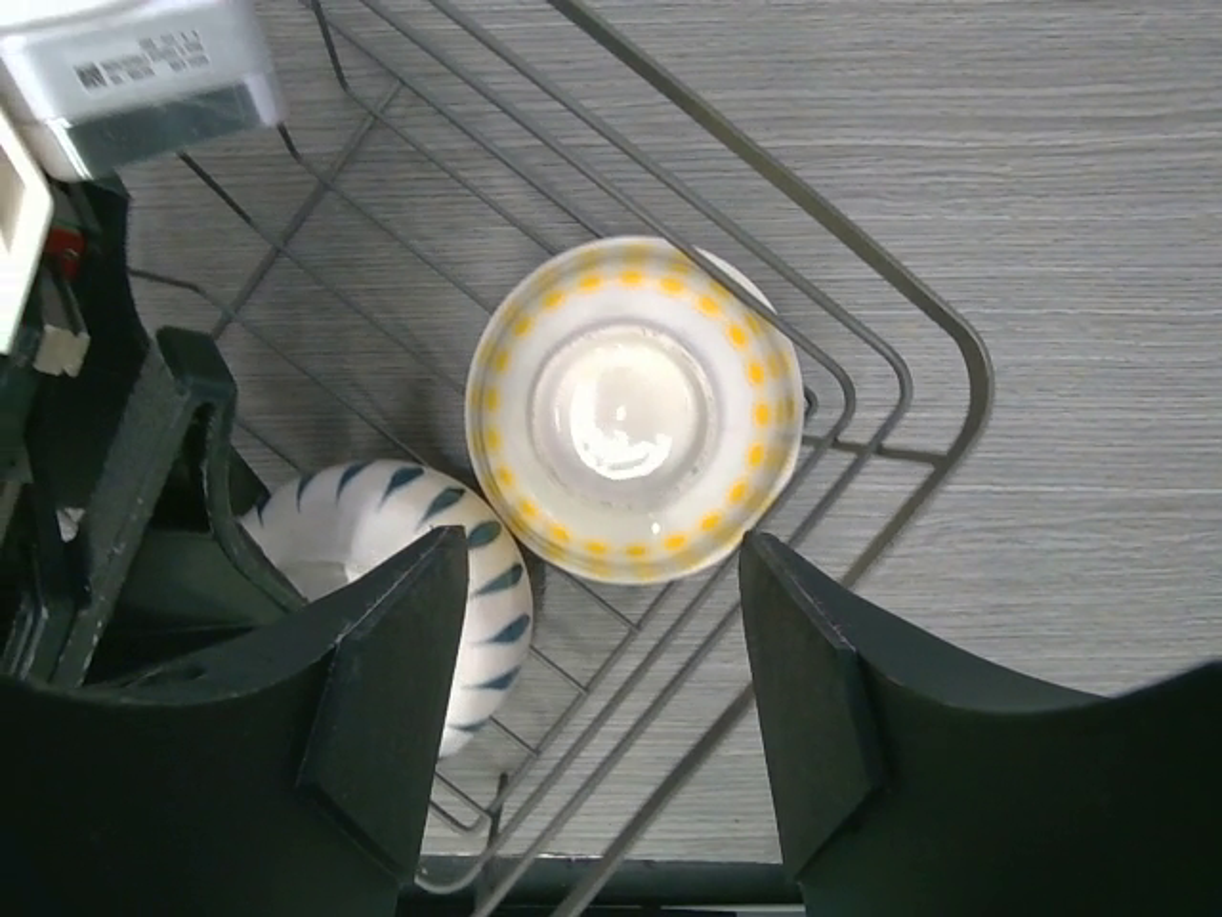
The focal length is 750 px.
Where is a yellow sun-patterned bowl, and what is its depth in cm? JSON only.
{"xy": [634, 400], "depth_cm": 21.7}
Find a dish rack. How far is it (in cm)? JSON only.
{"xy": [854, 421], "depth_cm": 29.2}
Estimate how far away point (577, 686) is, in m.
0.30
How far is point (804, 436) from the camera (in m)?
0.29
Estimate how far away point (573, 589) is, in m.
0.30
